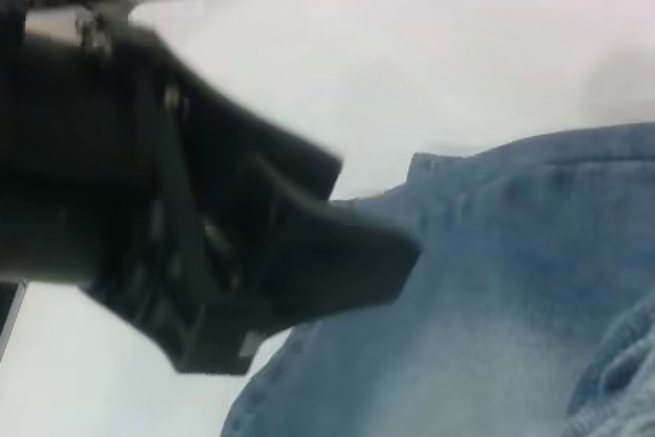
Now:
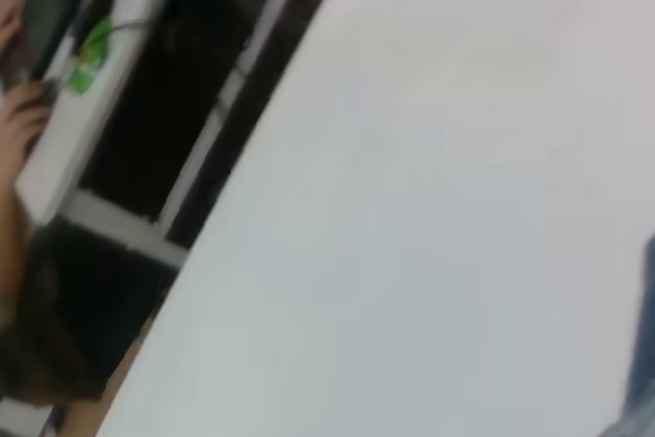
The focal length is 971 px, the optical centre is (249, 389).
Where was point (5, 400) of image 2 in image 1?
out of view
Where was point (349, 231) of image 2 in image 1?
[84, 395]
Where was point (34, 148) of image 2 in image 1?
out of view
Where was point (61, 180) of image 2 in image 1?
out of view
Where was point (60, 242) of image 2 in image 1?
out of view
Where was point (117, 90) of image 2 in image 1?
out of view
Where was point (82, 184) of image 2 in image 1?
out of view
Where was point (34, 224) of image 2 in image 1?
out of view
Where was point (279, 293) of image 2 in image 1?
out of view
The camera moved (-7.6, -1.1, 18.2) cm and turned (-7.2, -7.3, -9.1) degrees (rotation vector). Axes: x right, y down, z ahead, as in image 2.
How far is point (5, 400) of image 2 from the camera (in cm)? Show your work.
In image 1: out of view, so can't triangulate
Estimated depth ≈ 181.5 cm
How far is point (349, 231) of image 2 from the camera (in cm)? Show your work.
In image 1: (84, 395)
Lens distortion: small
Corrected for the turn = (84, 395) rotated by (7.2, 7.3, 9.1) degrees = (219, 257)
Shift in x = 219 - 349 = -130 px
Pixels from centre = 219 - 249 = -30 px
Depth = (focal length × move right - pixels from centre × move ahead) / shift = (971 × (-7.6) - (-30) × 18.2) / (-130) = (-7379.6 - (-546)) / (-130) = -6833.6 / (-130) = 52.6 cm
